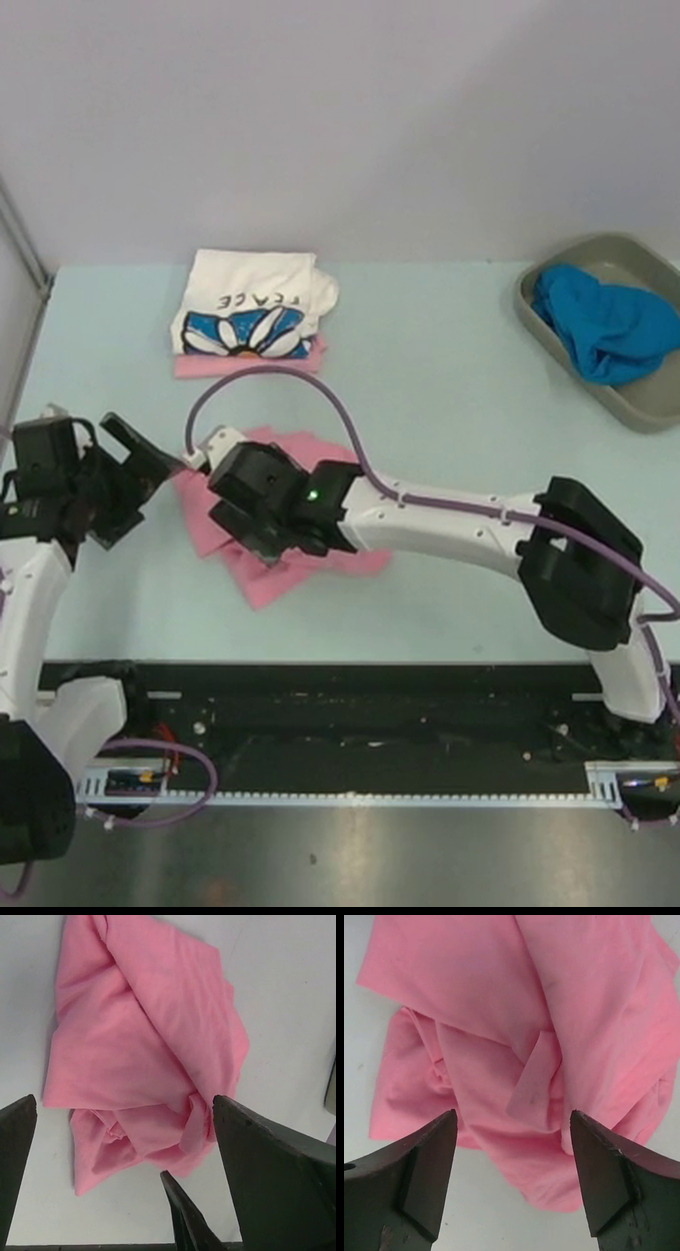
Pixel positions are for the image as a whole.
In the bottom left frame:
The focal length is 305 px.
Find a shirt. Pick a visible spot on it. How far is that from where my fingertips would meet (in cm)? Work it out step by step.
Where the fingertips would meet: pixel (122, 1102), depth ≈ 14.9 cm
Shirt: pixel (124, 1111), depth ≈ 27.7 cm
Forward = object depth - fingertip depth = 27.7 - 14.9 = 12.8 cm
Right of the fingertips ≈ 0.0 cm
Down from the fingertips ≈ 2.3 cm
Distance = √(forward² + right² + down²) = √(12.8² + 0.0² + 2.3²) = 13.0 cm
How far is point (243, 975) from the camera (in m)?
0.365
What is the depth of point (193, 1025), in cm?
26.5
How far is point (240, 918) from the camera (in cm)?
33.3
